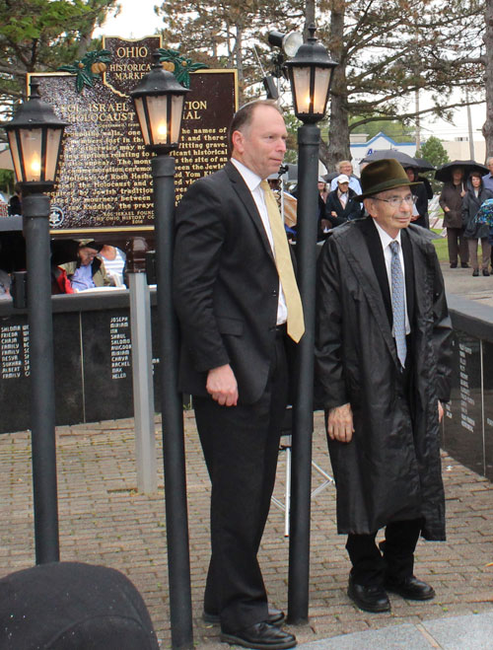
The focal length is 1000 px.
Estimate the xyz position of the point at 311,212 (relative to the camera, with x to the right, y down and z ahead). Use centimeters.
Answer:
(29, -50, 451)

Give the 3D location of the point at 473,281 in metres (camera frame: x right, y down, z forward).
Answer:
(3.47, -0.66, 15.36)

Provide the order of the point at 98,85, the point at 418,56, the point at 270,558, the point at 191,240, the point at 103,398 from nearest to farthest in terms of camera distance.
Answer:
the point at 191,240
the point at 270,558
the point at 98,85
the point at 103,398
the point at 418,56

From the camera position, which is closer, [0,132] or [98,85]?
[98,85]

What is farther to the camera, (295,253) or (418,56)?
(418,56)

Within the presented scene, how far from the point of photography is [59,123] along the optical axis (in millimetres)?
4402

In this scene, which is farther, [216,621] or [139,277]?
[139,277]

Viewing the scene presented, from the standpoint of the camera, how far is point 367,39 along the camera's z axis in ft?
99.0

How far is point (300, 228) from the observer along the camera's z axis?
4.54 meters

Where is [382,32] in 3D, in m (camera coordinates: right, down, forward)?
(4.05, -8.74, 29.98)

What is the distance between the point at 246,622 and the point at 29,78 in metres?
4.09

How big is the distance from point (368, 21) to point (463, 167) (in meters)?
13.0

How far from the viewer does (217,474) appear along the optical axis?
4.25 m

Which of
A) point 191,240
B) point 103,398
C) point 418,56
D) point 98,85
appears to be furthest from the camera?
point 418,56

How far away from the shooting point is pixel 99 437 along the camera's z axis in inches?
342

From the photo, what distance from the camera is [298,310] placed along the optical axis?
170 inches

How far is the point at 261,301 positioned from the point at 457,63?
25725 mm

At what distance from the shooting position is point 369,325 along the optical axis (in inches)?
176

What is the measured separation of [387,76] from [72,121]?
2452 centimetres

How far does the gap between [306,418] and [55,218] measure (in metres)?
3.48

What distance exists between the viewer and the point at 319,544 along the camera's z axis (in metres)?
5.76

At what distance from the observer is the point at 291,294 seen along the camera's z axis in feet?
14.0

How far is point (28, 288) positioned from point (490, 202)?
976 centimetres
